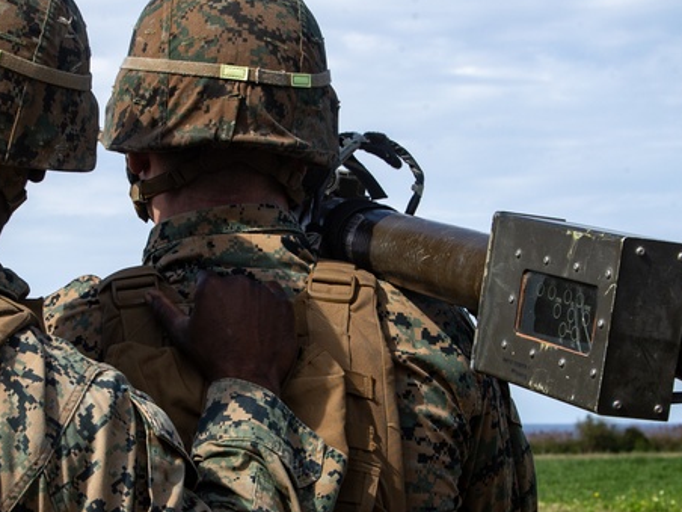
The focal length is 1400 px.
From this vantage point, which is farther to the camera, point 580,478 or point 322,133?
point 580,478

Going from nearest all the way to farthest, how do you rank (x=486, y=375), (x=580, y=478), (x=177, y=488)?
(x=177, y=488)
(x=486, y=375)
(x=580, y=478)

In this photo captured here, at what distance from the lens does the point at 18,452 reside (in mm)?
2559

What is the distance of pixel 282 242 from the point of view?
3.59 meters

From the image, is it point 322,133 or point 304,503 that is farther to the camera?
point 322,133

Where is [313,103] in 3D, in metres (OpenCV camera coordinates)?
(-0.08, -0.41, 3.75)

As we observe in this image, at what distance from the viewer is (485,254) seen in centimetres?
319

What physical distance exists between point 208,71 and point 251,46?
151 millimetres

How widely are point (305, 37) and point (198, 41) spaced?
1.03 ft

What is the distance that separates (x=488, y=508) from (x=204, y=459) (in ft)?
3.61

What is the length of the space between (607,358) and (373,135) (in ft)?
5.47

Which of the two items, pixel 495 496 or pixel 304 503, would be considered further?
pixel 495 496

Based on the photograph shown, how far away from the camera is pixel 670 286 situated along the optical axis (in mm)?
2690

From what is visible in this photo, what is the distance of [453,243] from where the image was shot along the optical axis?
3313 mm

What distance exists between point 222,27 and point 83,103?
72cm

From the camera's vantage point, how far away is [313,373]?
3.25 metres

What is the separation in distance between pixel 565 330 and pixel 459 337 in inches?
28.6

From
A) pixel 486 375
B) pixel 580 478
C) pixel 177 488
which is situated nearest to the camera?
pixel 177 488

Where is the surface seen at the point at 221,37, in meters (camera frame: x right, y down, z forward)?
(-0.32, -0.58, 3.71)

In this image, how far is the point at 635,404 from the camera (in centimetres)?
269

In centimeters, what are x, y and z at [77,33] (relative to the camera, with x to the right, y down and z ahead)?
(-59, -50, 313)

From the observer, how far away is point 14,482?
8.36 feet

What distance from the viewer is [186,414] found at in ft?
10.4
